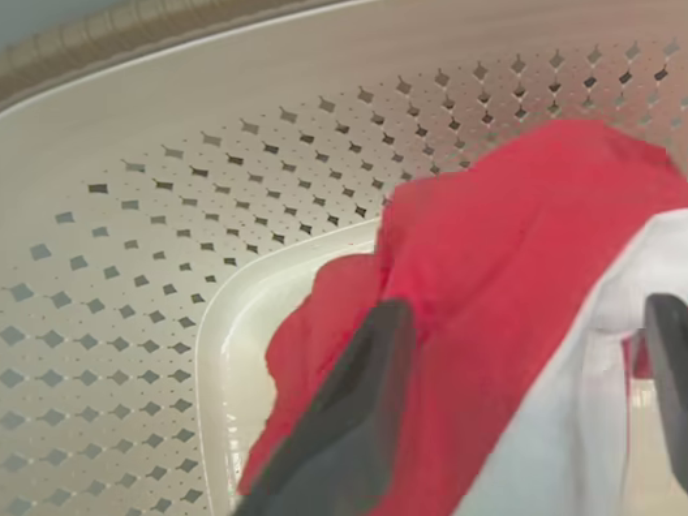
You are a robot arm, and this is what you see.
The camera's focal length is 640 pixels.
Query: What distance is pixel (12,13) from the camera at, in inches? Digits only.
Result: 6.2
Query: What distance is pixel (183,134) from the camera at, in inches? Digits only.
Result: 7.3
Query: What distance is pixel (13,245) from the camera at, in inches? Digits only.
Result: 7.6
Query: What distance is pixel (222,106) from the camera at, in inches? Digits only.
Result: 7.0
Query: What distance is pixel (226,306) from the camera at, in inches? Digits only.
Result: 10.4
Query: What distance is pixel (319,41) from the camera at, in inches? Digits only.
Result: 6.2
